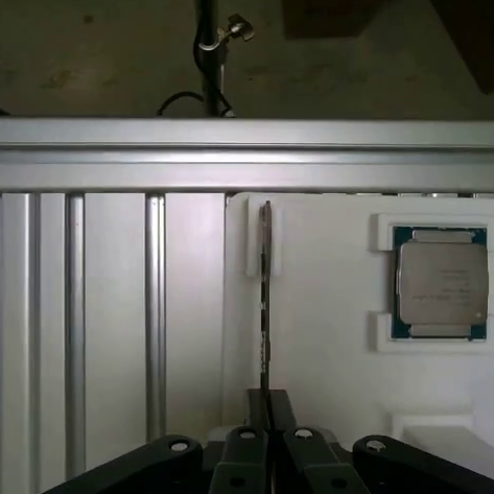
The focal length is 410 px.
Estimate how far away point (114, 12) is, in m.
1.070
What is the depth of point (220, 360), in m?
0.198
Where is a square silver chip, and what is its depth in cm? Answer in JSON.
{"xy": [442, 277], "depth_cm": 18.7}
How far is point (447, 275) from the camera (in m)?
0.187
